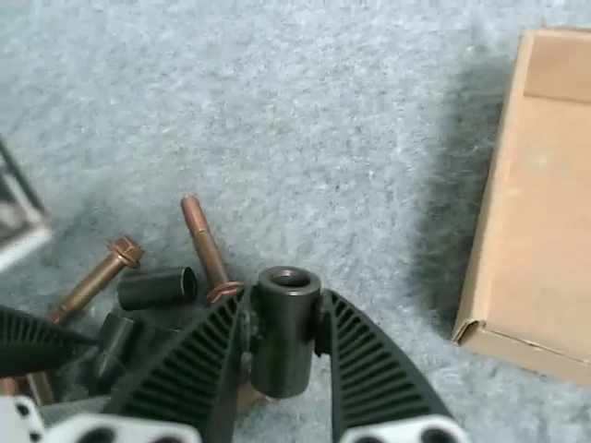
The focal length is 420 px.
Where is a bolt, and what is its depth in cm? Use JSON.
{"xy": [126, 253], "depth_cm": 21.2}
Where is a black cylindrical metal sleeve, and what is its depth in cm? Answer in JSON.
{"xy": [286, 293], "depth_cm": 11.7}
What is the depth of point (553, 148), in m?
0.215
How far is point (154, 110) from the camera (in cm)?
27.6
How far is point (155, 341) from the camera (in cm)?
19.1
